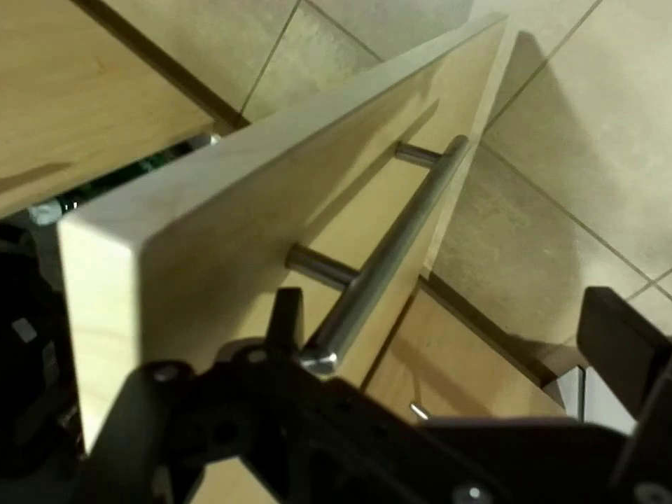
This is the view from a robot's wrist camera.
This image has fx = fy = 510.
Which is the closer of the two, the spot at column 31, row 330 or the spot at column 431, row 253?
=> The spot at column 31, row 330.
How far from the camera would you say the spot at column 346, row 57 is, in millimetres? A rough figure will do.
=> 807 millimeters.
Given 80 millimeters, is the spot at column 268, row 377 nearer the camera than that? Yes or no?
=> No.
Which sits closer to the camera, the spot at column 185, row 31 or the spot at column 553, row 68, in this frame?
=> The spot at column 553, row 68.
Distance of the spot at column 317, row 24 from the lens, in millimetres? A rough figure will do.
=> 800 millimeters.
